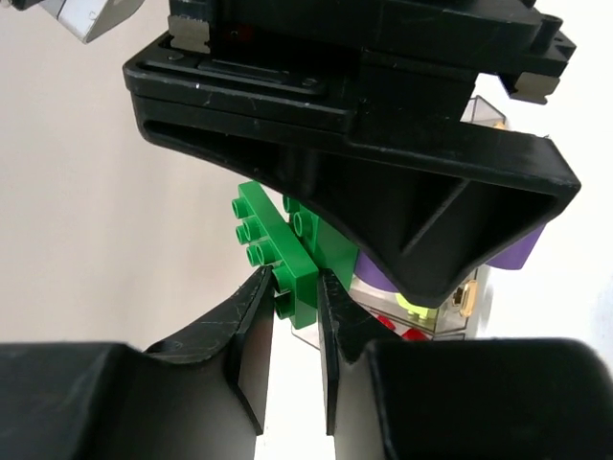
**Question:** In terms of depth, which comes first from the camera: the spot at x=145, y=134 or the spot at x=83, y=126?
[A] the spot at x=145, y=134
[B] the spot at x=83, y=126
**Answer:** [A] the spot at x=145, y=134

**Question:** In terms of depth, which comes first from the camera: the spot at x=189, y=180 or the spot at x=442, y=347?
[A] the spot at x=189, y=180
[B] the spot at x=442, y=347
**Answer:** [B] the spot at x=442, y=347

**Question:** In terms of depth, which comes first from the camera: the spot at x=224, y=196 or the spot at x=252, y=444?
[A] the spot at x=224, y=196
[B] the spot at x=252, y=444
**Answer:** [B] the spot at x=252, y=444

**Question:** How far away does the spot at x=520, y=142 sit from the point where this was shot?
[A] 8.6 cm
[B] 5.7 cm
[C] 3.8 cm
[D] 2.5 cm
**Answer:** [A] 8.6 cm

**Question:** How far is the spot at x=145, y=134 to the spot at x=224, y=196?
[A] 28.6 cm
[B] 154.4 cm
[C] 50.2 cm
[D] 88.0 cm
**Answer:** [C] 50.2 cm

**Question:** Let me check the distance from the spot at x=252, y=444 to the spot at x=189, y=180.
[A] 48.0 cm
[B] 104.3 cm
**Answer:** [A] 48.0 cm

